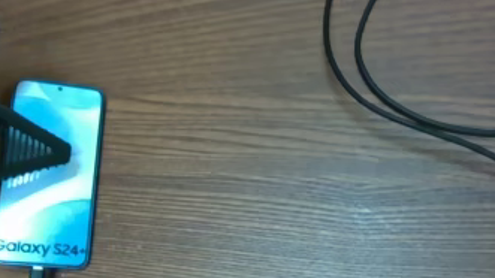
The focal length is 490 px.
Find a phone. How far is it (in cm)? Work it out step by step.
Pixel: (42, 221)
Opposite edges: (38, 266), (56, 83)
Apparent size = sqrt((56 - 38)**2 + (266 - 83)**2) = 184 px
Actual size ~ 15.7 cm
Depth = focal length * actual size / apparent size = 490 * 15.7 / 184 = 41.8 cm
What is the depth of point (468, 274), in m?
0.329
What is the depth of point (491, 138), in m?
0.349
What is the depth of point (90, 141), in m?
0.412
